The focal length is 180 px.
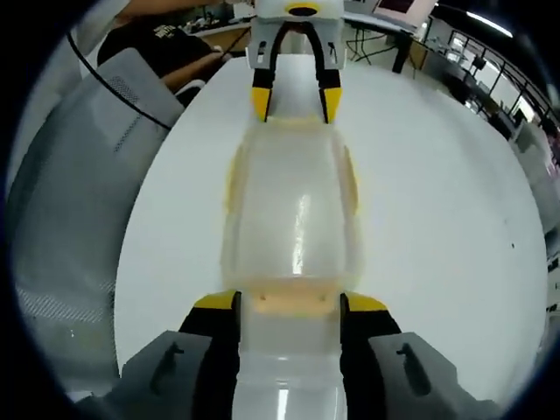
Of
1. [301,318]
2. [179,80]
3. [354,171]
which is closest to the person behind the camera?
[301,318]

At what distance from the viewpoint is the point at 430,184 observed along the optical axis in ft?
0.57

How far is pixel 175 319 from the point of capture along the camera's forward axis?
0.382ft

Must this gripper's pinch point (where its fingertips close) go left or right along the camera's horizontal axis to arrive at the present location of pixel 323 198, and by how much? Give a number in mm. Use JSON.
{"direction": "right", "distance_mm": 21}

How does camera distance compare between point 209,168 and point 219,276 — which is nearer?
point 219,276

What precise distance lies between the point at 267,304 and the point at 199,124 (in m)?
0.23

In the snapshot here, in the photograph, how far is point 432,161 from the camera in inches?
7.54

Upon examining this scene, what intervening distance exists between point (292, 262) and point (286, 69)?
1.188 feet

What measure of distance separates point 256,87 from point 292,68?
21.6cm

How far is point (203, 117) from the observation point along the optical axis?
222mm

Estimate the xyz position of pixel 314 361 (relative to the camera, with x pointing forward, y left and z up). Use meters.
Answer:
(0.106, -0.021, -0.112)

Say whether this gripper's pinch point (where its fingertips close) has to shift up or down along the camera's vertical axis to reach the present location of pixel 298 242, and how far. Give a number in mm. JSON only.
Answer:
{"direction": "up", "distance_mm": 32}

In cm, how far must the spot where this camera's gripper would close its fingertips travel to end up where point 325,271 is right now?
2.3

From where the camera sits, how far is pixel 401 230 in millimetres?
150

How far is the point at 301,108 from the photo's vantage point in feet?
0.73

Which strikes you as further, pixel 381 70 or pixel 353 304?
pixel 381 70

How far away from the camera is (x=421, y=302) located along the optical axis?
4.75 inches

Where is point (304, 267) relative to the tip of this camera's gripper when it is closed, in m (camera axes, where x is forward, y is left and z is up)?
(0.010, -0.003, 0.014)

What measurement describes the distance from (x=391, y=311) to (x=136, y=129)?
358mm

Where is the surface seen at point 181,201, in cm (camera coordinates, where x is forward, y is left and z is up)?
(16.3, 10.5, 1.1)

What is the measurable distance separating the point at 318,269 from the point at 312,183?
7.9 centimetres

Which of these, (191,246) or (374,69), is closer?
(191,246)

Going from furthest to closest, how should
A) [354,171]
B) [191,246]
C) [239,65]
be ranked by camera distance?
[239,65], [354,171], [191,246]

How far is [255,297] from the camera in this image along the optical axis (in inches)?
4.96

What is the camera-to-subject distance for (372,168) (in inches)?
7.09

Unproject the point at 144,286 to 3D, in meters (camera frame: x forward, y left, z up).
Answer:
(0.126, 0.133, -0.069)

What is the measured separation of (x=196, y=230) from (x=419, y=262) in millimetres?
207
